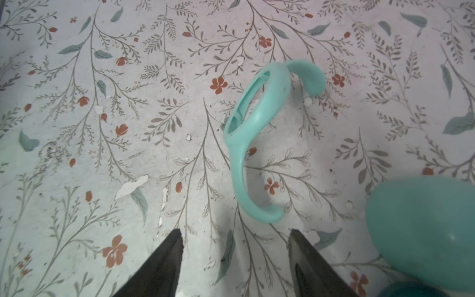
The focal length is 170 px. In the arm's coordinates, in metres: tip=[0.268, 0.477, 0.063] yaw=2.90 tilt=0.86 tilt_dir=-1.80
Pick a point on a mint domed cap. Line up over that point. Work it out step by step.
Mint domed cap: at (421, 232)
Going straight down, the gripper lands at: (237, 234)
Error right in the image ≈ 0.110 m
Error up in the image ≈ 0.004 m
Image right, in the arm's axes = (cos(yaw), sin(yaw)) = (cos(2.90), sin(2.90)) = (-0.971, 0.239)
Image up, in the arm's axes = (-sin(yaw), cos(yaw)) = (-0.239, -0.971)
Move = error right × image right + error up × image up = 0.110 × (-0.971, 0.239) + 0.004 × (-0.239, -0.971) = (-0.108, 0.022) m
Goal = tip + move = (0.268, 0.477) + (-0.108, 0.022) = (0.160, 0.499) m
Length of the move = √((-0.108)² + 0.022²) = 0.110 m
Already lined up (within 0.02 m)? 0.110 ≥ 0.02, so no
